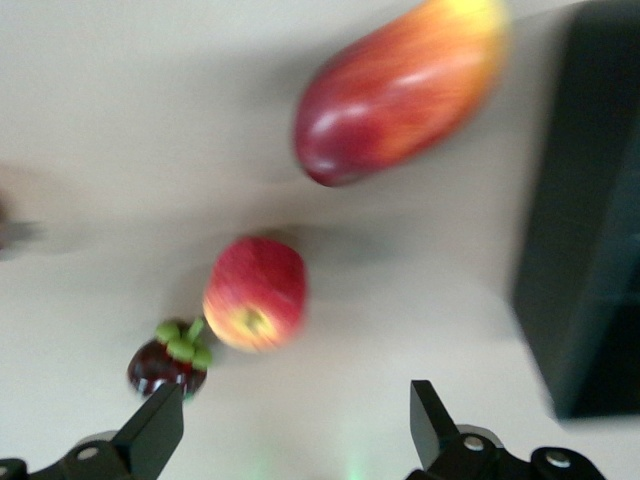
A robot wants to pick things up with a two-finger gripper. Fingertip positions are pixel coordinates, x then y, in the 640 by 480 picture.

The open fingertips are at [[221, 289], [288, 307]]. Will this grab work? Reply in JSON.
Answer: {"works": false, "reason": "too_narrow"}

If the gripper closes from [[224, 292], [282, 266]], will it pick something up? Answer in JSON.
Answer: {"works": false, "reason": "too_narrow"}

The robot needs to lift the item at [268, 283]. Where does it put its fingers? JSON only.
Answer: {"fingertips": [[194, 275], [322, 299]]}

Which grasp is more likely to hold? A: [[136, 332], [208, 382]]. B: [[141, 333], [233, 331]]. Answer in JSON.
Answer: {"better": "A", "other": "slips"}

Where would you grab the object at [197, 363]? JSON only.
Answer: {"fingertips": [[128, 356], [215, 350]]}

